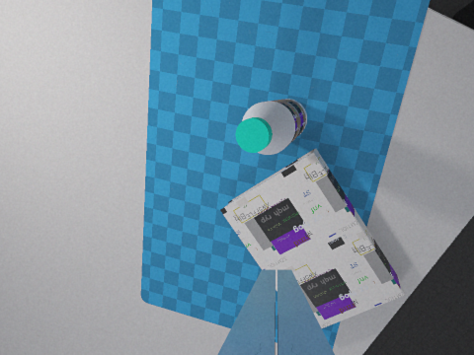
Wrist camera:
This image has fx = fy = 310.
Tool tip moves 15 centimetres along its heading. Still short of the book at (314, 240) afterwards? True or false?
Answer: True.
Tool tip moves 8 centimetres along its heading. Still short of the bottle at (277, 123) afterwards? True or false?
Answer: True.
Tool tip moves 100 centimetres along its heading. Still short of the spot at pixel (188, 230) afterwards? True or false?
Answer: False.
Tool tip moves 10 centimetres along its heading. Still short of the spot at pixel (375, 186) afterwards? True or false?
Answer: True.
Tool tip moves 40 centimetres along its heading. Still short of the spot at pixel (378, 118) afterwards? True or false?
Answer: False.
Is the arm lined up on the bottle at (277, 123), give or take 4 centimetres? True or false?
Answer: False.
